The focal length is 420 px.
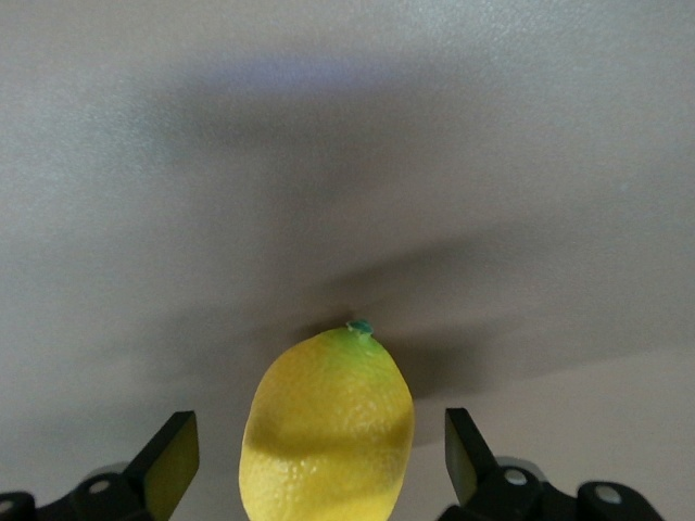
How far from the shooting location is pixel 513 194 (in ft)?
0.459

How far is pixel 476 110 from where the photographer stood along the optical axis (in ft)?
0.426

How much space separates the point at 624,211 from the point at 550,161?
31mm

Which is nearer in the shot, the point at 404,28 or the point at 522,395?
the point at 404,28

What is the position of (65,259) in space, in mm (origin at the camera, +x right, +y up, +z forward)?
(-116, 1, 170)

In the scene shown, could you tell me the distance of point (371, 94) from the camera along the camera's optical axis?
0.430 ft

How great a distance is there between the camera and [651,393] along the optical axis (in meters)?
0.168

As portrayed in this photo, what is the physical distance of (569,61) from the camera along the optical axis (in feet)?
0.398

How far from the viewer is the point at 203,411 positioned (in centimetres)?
19.8

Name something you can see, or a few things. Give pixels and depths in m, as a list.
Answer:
- lemon (327, 429): 0.129 m

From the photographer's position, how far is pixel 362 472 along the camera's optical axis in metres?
0.129

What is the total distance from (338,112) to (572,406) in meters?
0.151

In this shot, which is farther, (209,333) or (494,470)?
(209,333)

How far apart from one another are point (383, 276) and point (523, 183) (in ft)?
0.190

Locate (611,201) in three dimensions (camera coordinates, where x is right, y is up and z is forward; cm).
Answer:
(8.6, 2.0, 13.7)

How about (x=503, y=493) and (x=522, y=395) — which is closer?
(x=503, y=493)

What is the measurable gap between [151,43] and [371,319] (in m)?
0.121

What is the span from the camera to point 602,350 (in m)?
0.162
